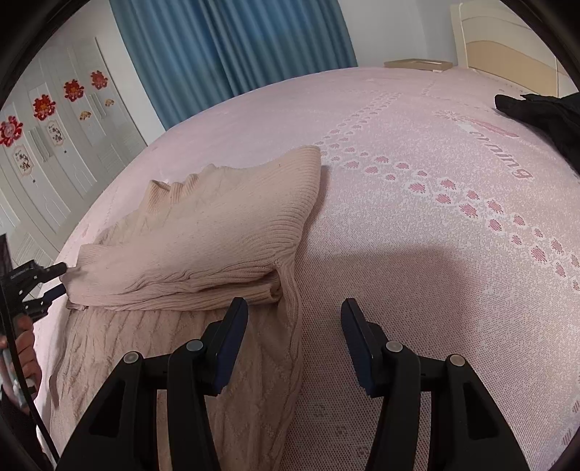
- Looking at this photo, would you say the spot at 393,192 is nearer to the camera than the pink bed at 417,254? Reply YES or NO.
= NO
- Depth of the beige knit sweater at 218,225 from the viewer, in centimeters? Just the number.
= 18.7
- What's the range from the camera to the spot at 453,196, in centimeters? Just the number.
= 15.7
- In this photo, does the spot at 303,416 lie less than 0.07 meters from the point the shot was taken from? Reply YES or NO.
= NO
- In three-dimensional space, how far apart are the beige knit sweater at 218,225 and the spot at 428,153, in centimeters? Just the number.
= 23.9
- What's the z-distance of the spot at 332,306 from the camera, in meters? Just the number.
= 0.129
